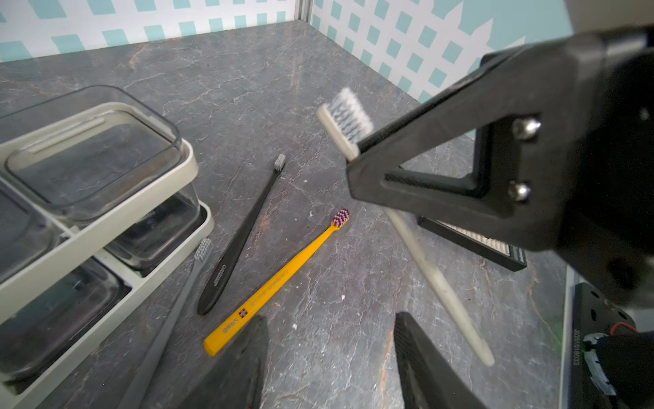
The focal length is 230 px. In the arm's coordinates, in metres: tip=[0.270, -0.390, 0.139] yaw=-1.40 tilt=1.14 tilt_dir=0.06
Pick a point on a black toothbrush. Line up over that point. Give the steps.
Black toothbrush: pixel (214, 287)
Going straight down, the gripper lands at: (295, 358)
Offset right in the image ≈ -0.076 m
Offset up in the image ≈ 0.048 m
Image right, in the arm's axes = (cos(yaw), sin(yaw)) = (cos(-1.40), sin(-1.40)) = (0.170, -0.985)
Image up, in the arm's axes = (-sin(yaw), cos(yaw)) = (0.985, 0.170)
Move = offset right × image right + offset up × image up = -0.076 × (0.170, -0.985) + 0.048 × (0.985, 0.170) = (0.034, 0.083) m
New position = tip + move = (0.270, -0.390) + (0.034, 0.083) = (0.304, -0.307) m
Length of the move = √(0.034² + 0.083²) = 0.090 m
Lined up to begin with (within 0.02 m)? 0.090 ≥ 0.02, so no
